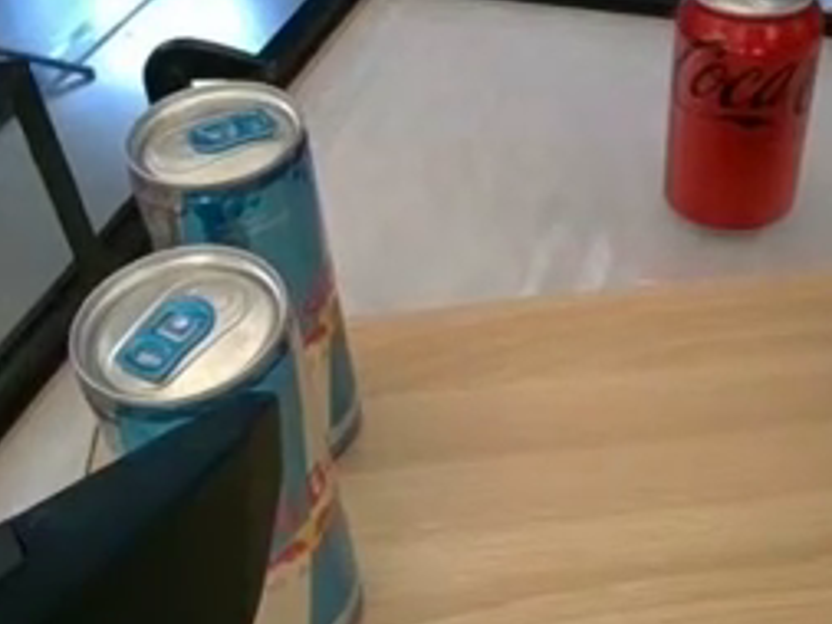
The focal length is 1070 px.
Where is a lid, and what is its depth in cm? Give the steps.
Location: (182, 323)
Opposite edges: (73, 326), (284, 326)
Span in the image = 284 - 73 = 211 px
Physical span ≈ 5.0 cm
Distance from the camera = focal length × physical span / span in the image = 1070 × 5.0 / 211 = 25.4 cm
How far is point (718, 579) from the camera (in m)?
0.332
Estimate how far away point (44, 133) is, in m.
0.364
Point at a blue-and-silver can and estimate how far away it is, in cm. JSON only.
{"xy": [221, 146], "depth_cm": 30.2}
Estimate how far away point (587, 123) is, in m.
0.601
